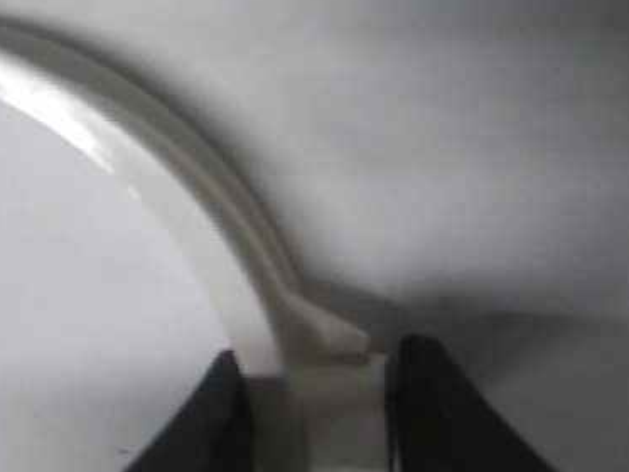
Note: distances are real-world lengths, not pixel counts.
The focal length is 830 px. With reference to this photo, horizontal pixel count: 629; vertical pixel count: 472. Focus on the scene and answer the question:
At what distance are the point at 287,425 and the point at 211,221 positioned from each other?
0.027 meters

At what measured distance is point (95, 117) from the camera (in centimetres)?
10.0

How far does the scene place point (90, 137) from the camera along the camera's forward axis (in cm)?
10.1

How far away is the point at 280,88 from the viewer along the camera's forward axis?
0.117 meters

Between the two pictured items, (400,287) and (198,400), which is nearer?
(198,400)

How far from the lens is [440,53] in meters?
0.112

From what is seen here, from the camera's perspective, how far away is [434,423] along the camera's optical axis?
0.321ft

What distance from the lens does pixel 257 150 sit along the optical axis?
11.9cm

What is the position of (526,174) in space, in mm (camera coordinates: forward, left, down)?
(114, -29, -9)

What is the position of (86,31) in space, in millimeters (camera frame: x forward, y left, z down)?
(118, 33, -29)

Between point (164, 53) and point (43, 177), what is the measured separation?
0.084 feet

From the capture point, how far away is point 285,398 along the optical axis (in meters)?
0.105

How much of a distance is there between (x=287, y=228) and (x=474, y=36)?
0.125 ft

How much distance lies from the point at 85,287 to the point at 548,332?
0.068 meters

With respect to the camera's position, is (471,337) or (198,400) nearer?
(198,400)

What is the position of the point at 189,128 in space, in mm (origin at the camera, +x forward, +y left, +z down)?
(113, 17, -15)

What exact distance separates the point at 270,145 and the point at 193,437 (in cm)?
4.5

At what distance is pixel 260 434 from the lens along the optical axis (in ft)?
0.351

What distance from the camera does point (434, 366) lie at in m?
0.106
